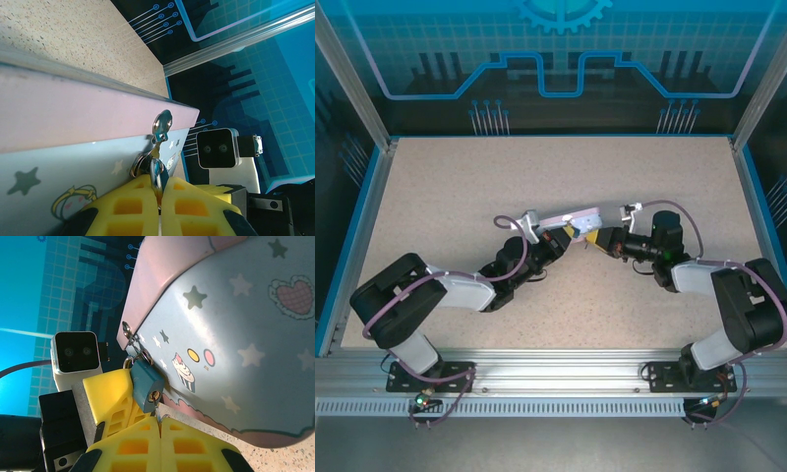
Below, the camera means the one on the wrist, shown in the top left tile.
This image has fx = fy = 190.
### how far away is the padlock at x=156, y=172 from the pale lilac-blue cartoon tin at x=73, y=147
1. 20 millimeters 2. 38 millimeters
2

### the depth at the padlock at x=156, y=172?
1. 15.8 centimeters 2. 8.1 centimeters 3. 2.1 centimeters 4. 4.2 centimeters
2

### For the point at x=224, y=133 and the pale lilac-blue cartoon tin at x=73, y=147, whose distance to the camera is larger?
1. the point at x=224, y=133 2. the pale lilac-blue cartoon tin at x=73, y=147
1

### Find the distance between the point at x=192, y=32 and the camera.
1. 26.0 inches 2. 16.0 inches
1

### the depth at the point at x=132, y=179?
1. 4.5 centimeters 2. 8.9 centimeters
2

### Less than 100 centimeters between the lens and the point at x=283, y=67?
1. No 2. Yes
2

